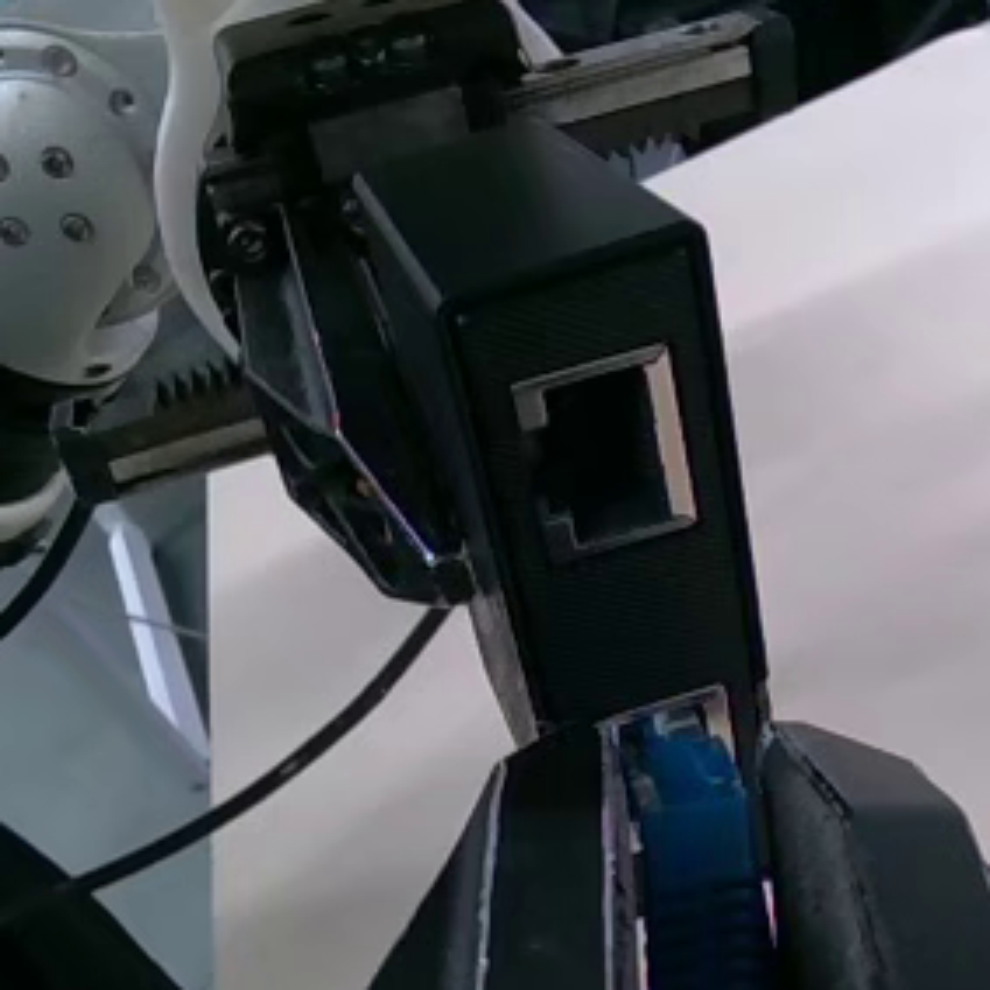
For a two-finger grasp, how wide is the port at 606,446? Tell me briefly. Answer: Around 12 mm, I'd say.
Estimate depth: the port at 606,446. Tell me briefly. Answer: Approximately 112 mm.
